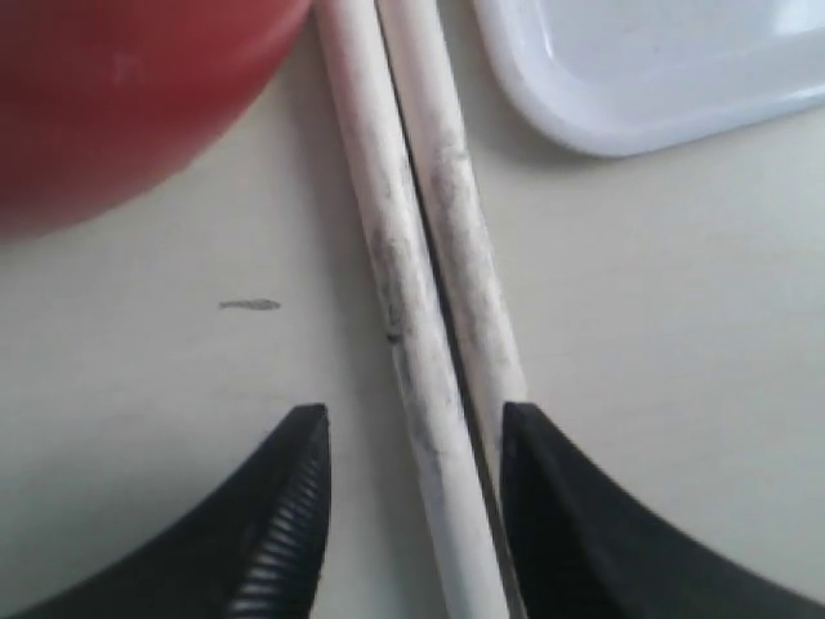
Q: lateral offset of the drumsticks near [389, 259] from the end effector's fingertips.

Left: 0.6 centimetres

am i left of the white tray near [646, 79]

Yes

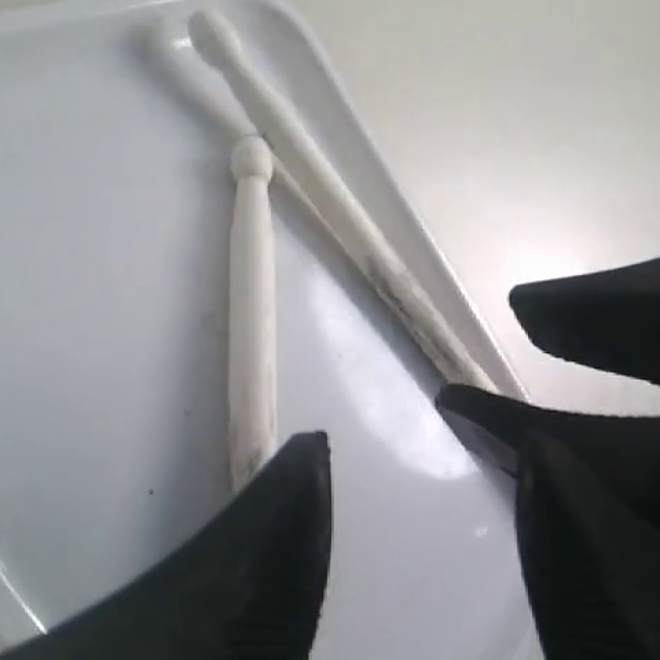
Q: lateral offset of the tray near [106, 206] from the end effector's fingertips.

Left: 9.2 centimetres

